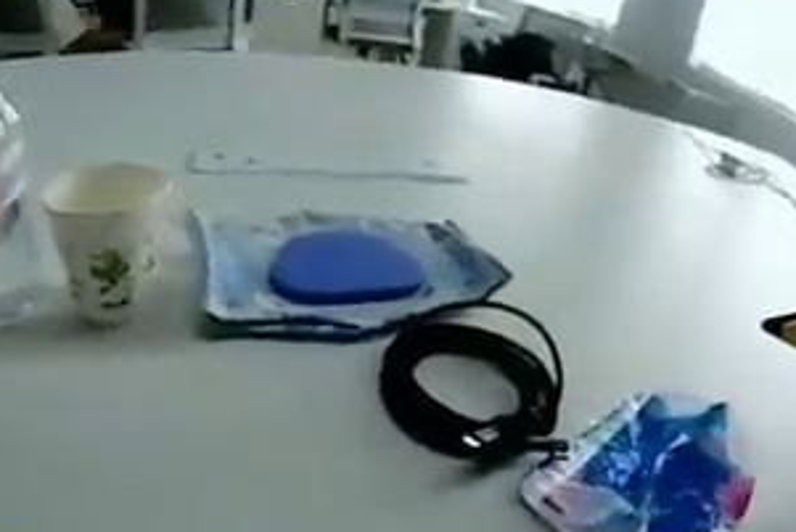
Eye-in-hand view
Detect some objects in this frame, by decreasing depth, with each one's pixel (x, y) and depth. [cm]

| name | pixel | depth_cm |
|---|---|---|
| blue oval object | [318, 266] | 38.4 |
| black coiled cable | [427, 422] | 28.9 |
| white paper cup | [104, 218] | 27.5 |

